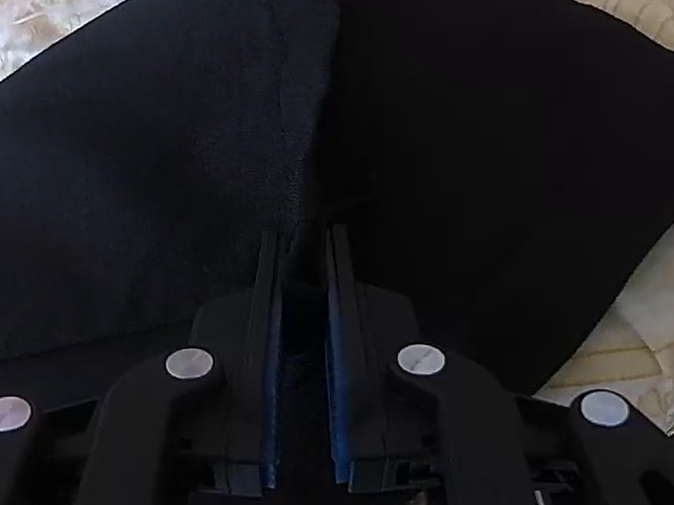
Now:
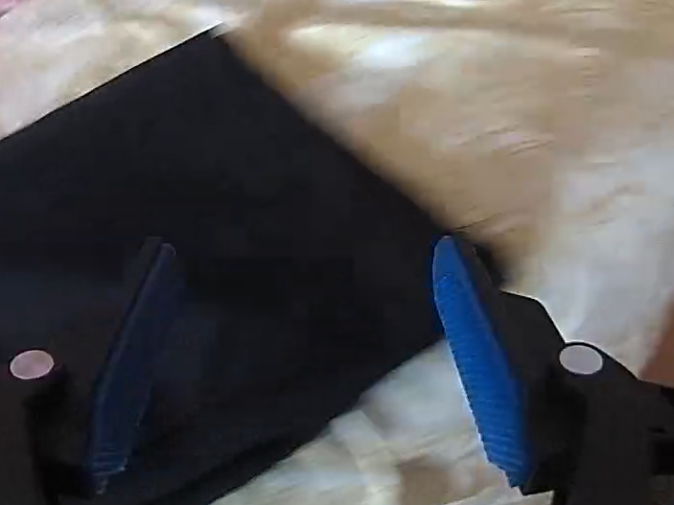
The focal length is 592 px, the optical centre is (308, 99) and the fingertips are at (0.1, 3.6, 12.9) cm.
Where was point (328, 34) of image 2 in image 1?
out of view
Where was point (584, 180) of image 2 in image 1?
out of view
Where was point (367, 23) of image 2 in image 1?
out of view
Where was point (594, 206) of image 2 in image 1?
out of view
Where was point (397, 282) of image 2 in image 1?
[642, 120]
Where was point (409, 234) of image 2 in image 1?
[637, 68]
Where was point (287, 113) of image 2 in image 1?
out of view
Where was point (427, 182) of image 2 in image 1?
[634, 10]
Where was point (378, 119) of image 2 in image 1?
out of view
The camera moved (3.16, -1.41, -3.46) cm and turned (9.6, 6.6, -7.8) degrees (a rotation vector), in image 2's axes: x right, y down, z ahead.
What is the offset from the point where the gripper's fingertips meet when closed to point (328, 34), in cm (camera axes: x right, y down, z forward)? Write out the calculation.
Same point in image 1: out of view, so can't triangulate
Depth by eye ≈ 26.5 cm
Right of the camera = (x - centre x) * depth / focal length = (328 - 308) * 26.5 / 592 = 0.9 cm
Down from the camera = (y - centre y) * depth / focal length = (34 - 99) * 26.5 / 592 = -2.9 cm
Offset = (right, down, depth) - fingertips = (0.9, -2.9, 26.5) - (0.1, 3.6, 12.9) = (0.8, -6.5, 13.6) cm
Between the fingers? no
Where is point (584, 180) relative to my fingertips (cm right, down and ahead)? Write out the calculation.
Same point in image 1: out of view, so can't triangulate
Depth by eye ≈ 16.4 cm
Right of the camera ≈ 8.3 cm
Down from the camera ≈ 2.5 cm
Offset = (right, down, depth) - fingertips = (8.3, 2.5, 16.4) - (0.1, 3.6, 12.9) = (8.2, -1.1, 3.5) cm
Between the fingers? no
